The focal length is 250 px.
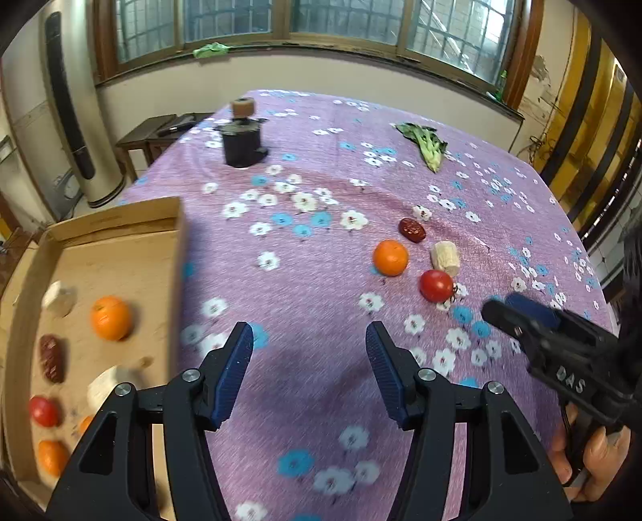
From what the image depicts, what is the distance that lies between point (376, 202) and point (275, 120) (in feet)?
0.950

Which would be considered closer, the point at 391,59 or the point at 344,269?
the point at 344,269

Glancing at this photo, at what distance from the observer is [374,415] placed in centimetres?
14.8

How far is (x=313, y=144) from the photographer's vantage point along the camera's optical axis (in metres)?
0.364

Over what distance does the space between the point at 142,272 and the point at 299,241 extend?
15.5cm

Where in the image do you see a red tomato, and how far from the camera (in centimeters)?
(435, 285), 19.5 centimeters

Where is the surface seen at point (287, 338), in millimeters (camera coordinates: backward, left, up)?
(-182, 16, -57)

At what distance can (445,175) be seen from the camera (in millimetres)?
351

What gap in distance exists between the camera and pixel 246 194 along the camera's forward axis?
0.274 meters

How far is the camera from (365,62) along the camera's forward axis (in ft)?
2.875

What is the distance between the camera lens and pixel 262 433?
137 millimetres

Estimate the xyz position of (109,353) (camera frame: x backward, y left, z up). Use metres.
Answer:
(-0.141, 0.160, -0.073)

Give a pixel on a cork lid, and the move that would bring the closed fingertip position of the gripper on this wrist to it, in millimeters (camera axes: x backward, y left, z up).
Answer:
[242,108], offset (-134, 84, 234)

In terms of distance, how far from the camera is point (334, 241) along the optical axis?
0.798 ft

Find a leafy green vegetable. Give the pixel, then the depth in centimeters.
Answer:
(425,144), 38.1 centimeters

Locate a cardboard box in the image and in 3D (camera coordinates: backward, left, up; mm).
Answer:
(120, 224), at (-199, 195, 40)

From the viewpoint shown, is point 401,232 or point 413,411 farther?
point 401,232

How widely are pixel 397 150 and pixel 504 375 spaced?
0.382 metres

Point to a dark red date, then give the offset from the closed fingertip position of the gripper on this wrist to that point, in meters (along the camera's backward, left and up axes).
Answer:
[412, 230], offset (-0.111, -0.109, 0.069)

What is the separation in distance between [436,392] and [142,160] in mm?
1825

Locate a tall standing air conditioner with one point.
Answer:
[76, 104]

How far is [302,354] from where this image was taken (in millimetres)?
175

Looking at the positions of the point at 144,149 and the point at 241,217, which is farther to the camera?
the point at 144,149
